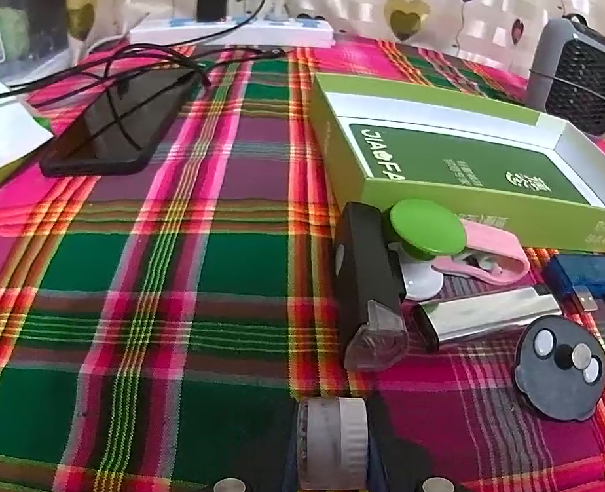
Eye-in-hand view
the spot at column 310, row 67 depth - 388 millimeters
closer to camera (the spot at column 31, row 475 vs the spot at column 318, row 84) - the spot at column 31, row 475
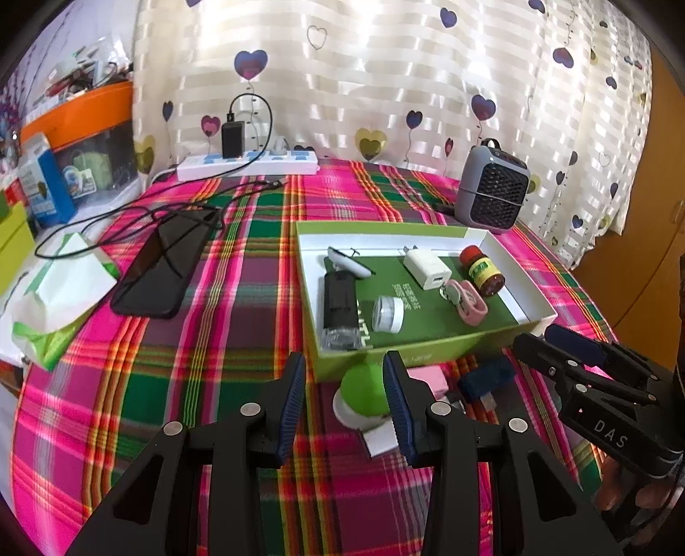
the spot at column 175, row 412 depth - 131 millimeters
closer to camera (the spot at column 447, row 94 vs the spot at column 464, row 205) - the spot at column 464, row 205
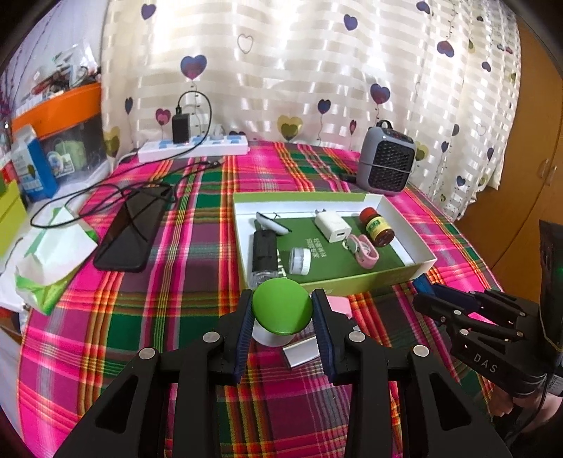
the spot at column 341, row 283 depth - 188 millimeters
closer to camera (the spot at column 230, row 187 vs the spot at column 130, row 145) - the spot at column 230, row 187
